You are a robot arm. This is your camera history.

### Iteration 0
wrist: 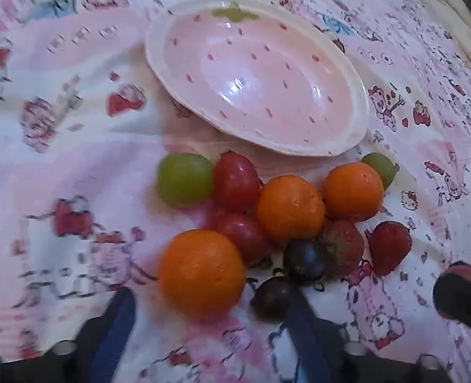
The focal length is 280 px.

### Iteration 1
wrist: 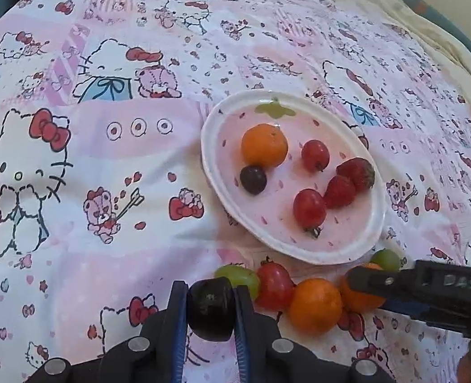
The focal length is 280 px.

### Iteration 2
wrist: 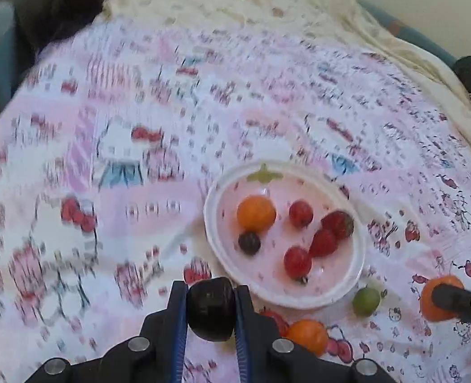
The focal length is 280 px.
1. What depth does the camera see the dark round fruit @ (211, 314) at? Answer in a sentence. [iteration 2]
The camera is separated from the dark round fruit @ (211, 314) by 3.8 in.
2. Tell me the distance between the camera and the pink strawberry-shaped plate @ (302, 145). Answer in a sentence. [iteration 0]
The pink strawberry-shaped plate @ (302, 145) appears at a camera distance of 7.6 in.
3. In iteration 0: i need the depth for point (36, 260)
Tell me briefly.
Point (36, 260) is at a depth of 4.3 in.
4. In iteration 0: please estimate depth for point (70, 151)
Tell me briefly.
Along the camera's viewing axis, point (70, 151) is 5.5 in out.
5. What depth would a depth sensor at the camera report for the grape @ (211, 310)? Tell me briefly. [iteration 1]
From the lens, the grape @ (211, 310) is about 3.8 in away.
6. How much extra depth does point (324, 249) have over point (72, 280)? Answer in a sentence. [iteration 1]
From the viewpoint, point (324, 249) is farther than point (72, 280) by approximately 3.1 in.
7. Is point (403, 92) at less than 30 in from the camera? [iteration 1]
yes
